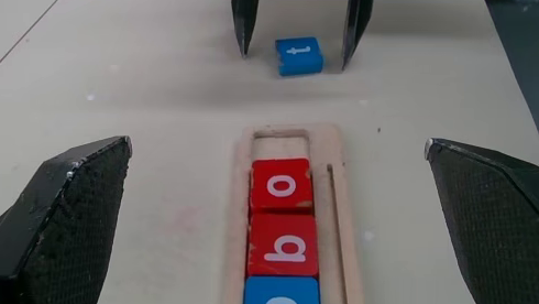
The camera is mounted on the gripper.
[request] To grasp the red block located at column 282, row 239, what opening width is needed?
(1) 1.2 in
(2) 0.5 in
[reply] (1)
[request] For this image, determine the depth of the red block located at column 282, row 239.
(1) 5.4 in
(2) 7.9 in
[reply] (2)
